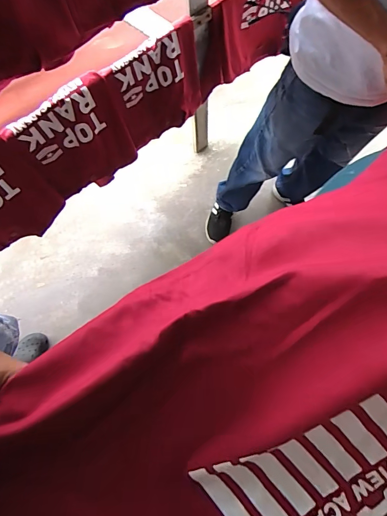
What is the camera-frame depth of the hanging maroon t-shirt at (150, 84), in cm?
114.4
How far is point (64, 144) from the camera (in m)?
1.054
